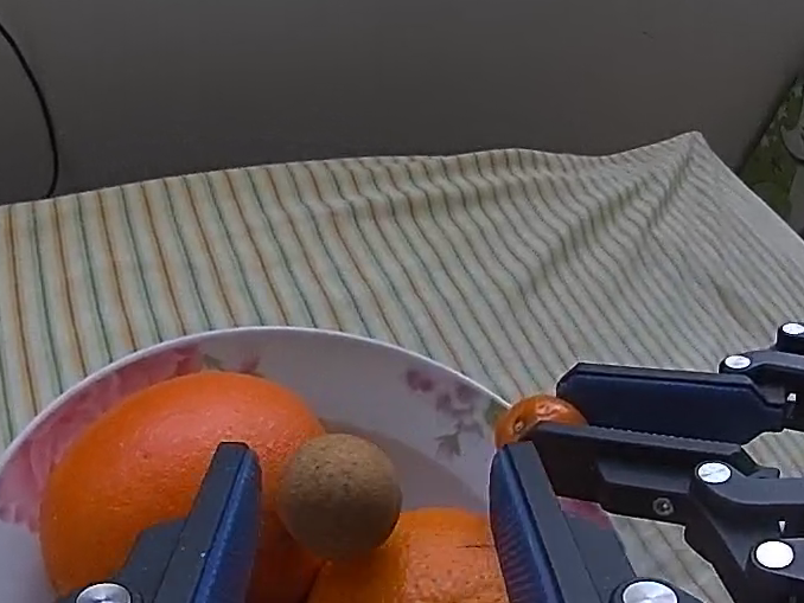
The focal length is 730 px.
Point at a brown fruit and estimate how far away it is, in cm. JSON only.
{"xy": [340, 500], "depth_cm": 11.4}
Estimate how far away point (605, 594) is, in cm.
7.8
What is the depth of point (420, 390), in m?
0.22
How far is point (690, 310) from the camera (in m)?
0.34
